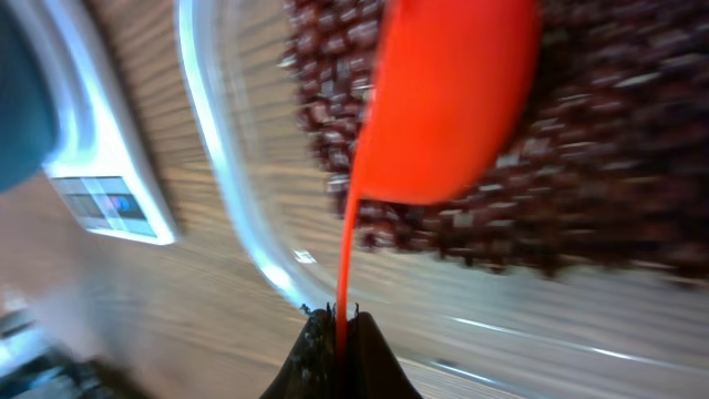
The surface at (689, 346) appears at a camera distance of 4.9 inches.
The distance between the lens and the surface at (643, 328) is 5.1 inches.
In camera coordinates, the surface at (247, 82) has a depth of 7.5 inches.
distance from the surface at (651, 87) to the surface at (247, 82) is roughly 6.6 inches
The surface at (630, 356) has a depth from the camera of 5.4 inches.
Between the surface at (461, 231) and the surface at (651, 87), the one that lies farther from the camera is the surface at (461, 231).
